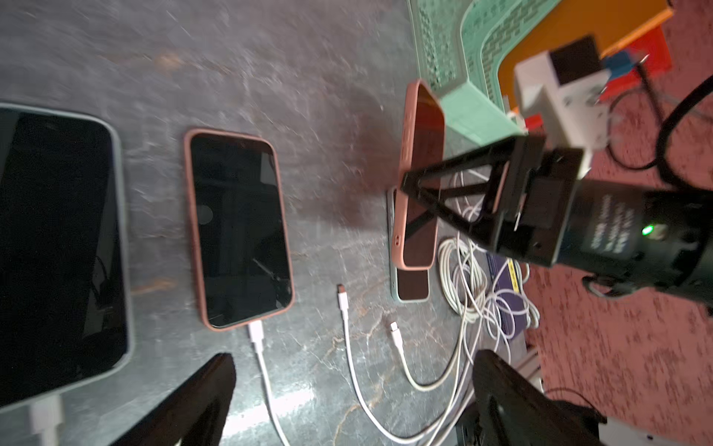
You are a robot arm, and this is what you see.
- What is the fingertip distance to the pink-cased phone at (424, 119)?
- 19.9 centimetres.
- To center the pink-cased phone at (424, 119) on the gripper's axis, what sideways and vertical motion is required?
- Right 6.4 centimetres, up 6.2 centimetres.
